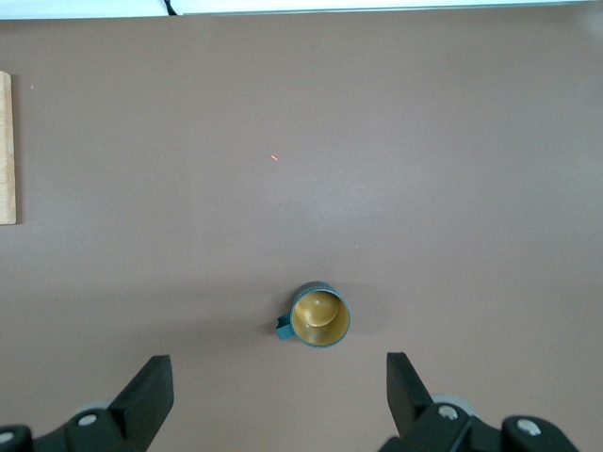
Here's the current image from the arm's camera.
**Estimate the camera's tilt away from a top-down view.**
Roughly 1°

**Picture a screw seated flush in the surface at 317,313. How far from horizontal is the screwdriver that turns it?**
Roughly 86°

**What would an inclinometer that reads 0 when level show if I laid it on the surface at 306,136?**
Roughly 0°

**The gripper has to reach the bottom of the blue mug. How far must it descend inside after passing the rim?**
Roughly 2.8 inches

